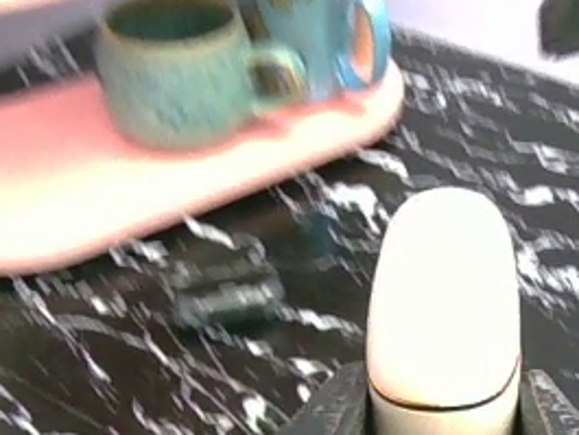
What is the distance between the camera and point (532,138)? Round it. 70 cm
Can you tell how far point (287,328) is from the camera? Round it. 54 cm
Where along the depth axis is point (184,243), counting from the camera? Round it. 60 cm
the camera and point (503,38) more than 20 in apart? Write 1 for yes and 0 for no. 1
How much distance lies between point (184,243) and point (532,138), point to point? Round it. 30 cm
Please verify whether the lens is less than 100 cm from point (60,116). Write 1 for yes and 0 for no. 1
